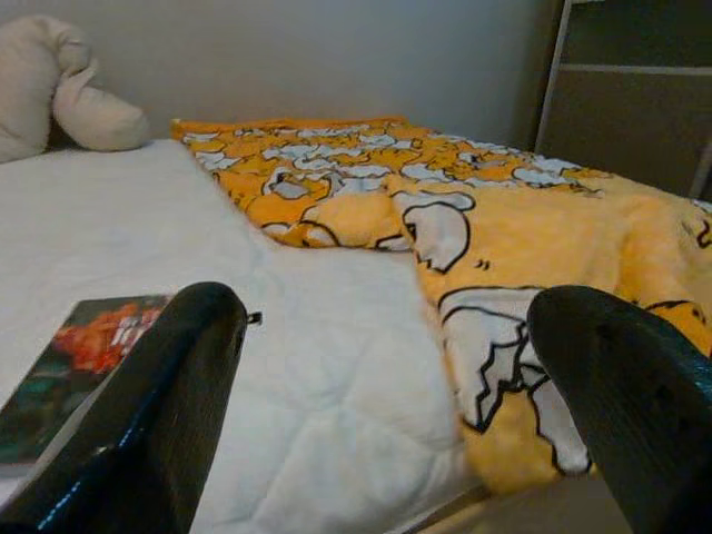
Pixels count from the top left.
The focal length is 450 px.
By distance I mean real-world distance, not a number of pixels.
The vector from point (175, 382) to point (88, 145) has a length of 124.5 centimeters.
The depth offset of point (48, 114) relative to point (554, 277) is 58.3 centimeters.
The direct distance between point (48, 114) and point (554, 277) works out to 116.8 centimeters.
